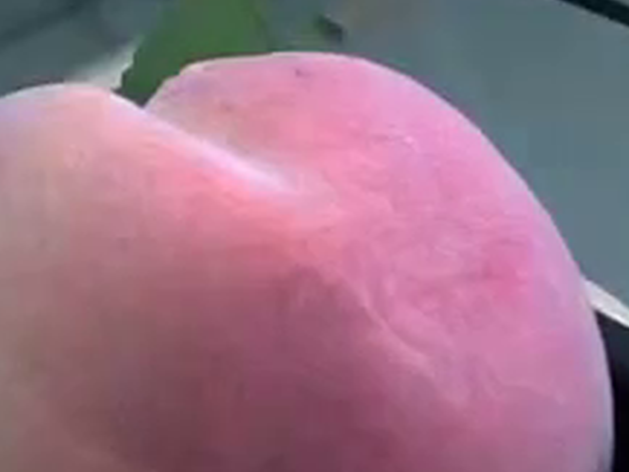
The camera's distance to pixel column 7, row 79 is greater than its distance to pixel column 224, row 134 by 267.9 cm.
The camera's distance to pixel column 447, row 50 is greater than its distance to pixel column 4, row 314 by 236.6 cm.
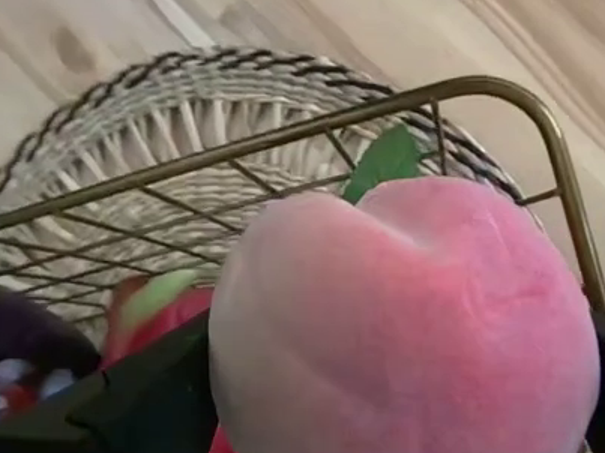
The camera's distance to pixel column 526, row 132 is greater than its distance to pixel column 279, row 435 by 15.6 cm.
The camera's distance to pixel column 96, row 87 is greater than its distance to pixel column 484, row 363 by 23.7 cm.
